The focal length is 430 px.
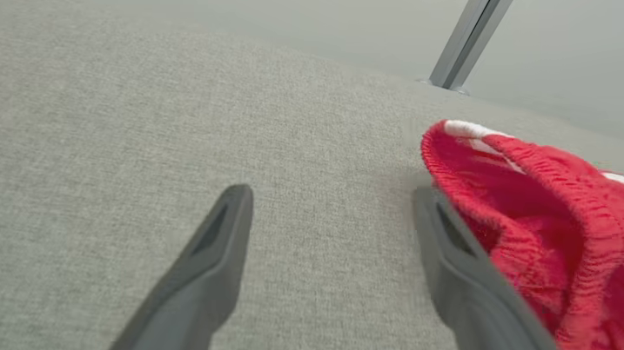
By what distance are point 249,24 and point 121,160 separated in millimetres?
479

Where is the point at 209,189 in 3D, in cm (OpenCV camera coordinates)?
(-4.7, 0.7, 20.0)

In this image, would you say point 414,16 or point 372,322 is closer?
point 372,322

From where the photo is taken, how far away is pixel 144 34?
30.2cm

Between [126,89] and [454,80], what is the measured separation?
1.893 feet

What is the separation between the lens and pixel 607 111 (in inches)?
28.15

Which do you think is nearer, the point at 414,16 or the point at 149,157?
the point at 149,157

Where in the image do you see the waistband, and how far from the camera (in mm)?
(604, 242), 158 mm

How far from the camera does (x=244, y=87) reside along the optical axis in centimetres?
28.0

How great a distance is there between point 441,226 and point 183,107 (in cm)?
19.1

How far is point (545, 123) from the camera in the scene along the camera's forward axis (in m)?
0.374

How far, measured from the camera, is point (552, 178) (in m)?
0.172

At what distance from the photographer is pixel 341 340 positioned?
0.160m

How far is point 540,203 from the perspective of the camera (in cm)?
19.2

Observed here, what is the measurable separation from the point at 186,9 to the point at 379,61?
0.294 m

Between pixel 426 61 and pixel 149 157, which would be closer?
pixel 149 157

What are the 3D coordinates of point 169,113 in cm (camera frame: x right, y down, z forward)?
(-7.7, -3.4, 23.7)

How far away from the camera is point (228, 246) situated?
0.280 feet
